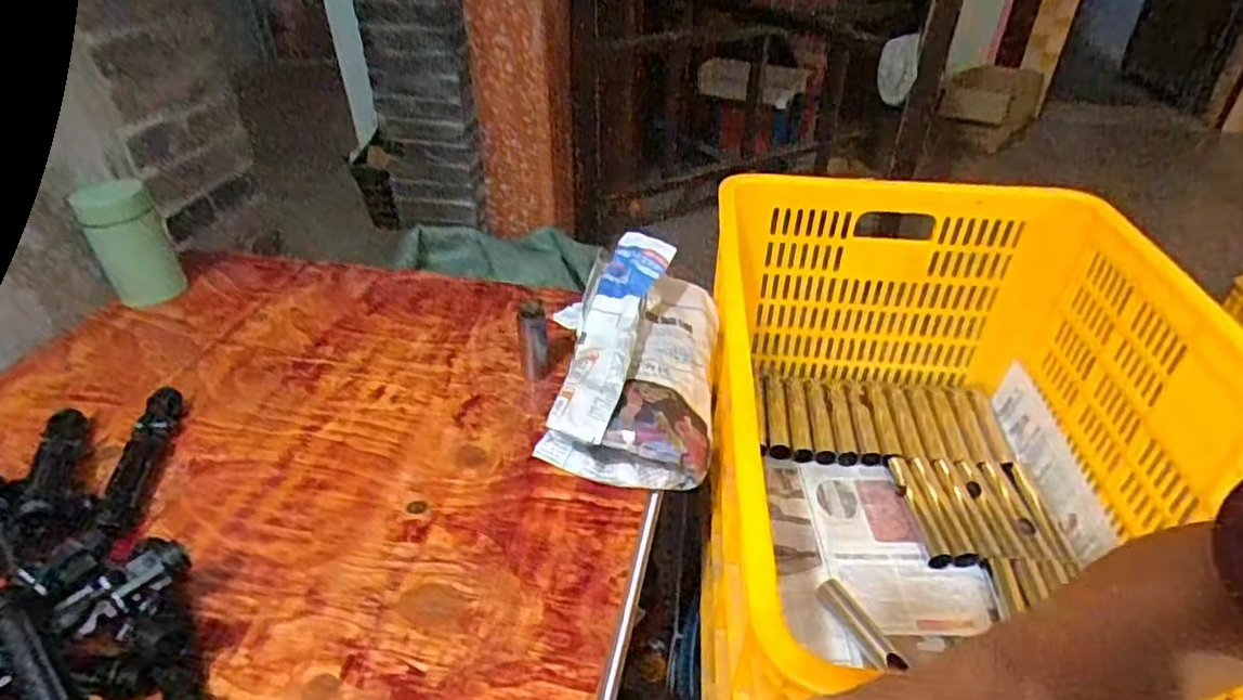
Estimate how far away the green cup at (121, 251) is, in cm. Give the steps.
Endpoints: (101, 182), (162, 303)
Real size: about 14.3 cm
Apparent size = sqrt((162 - 101)^2 + (303 - 182)^2) = 136 px
Focal length: about 690 px
Depth = focal length * real size / apparent size = 690 * 14.3 / 136 = 72.6 cm
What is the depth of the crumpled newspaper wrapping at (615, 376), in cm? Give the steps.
Endpoints: (628, 232), (628, 487)
Real size: about 22.1 cm
Apparent size = 487 - 232 = 255 px
Depth = focal length * real size / apparent size = 690 * 22.1 / 255 = 59.8 cm
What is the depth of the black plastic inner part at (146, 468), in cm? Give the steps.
Endpoints: (173, 388), (111, 533)
Real size: about 12.0 cm
Apparent size = sqrt((173 - 111)^2 + (533 - 388)^2) = 158 px
Depth = focal length * real size / apparent size = 690 * 12.0 / 158 = 52.4 cm
